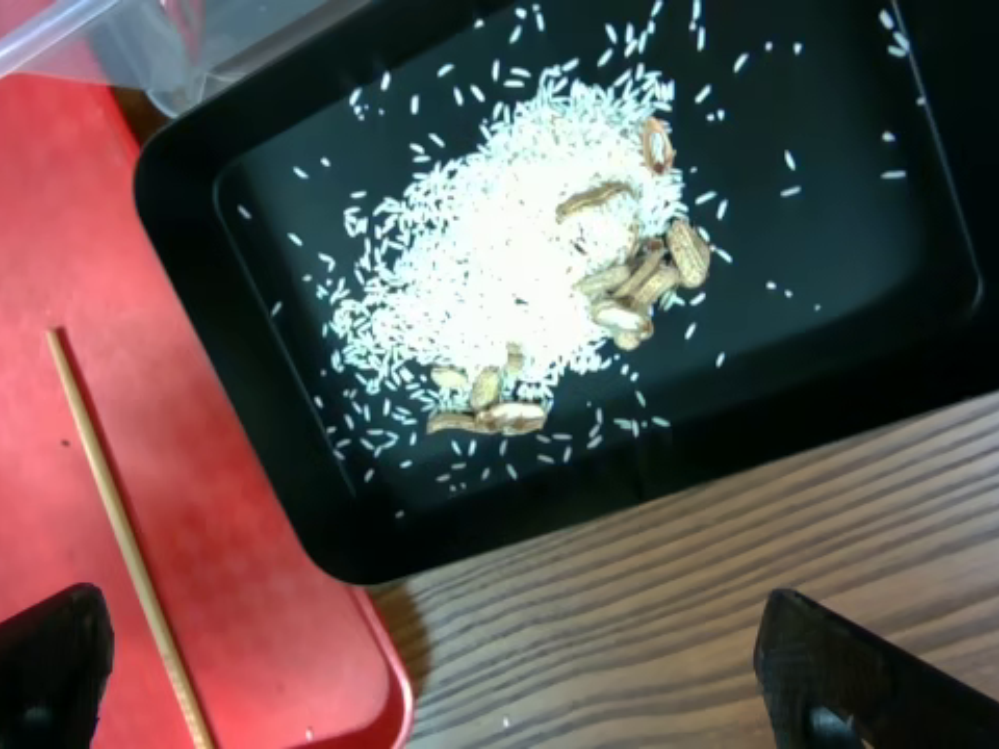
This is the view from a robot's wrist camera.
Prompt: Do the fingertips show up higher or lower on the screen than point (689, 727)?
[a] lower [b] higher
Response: [b]

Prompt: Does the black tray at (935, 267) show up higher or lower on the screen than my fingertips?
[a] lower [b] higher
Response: [b]

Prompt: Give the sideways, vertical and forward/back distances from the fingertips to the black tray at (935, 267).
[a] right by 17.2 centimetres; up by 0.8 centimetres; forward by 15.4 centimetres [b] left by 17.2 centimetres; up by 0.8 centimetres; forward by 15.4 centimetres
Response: [a]

